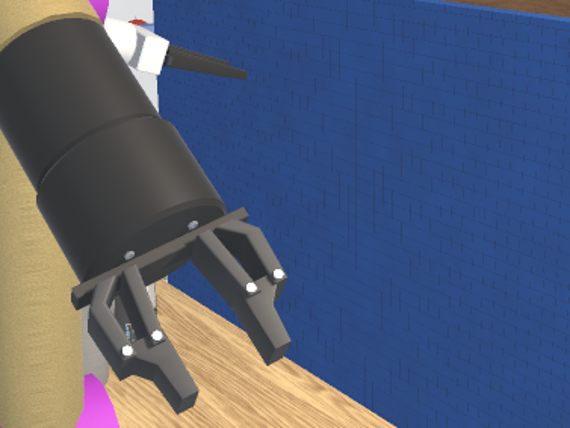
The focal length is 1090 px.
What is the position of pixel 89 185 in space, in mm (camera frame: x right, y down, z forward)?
(-89, -13, 494)

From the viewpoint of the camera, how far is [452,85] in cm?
120.4

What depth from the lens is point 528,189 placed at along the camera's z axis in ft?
3.750

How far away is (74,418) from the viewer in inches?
31.77

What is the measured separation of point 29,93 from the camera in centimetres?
51.6

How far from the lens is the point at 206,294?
5.842ft

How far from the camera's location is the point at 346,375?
1.489m

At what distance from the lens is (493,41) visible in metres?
1.140

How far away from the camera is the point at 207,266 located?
52.4 centimetres

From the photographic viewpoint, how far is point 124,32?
123.0 cm
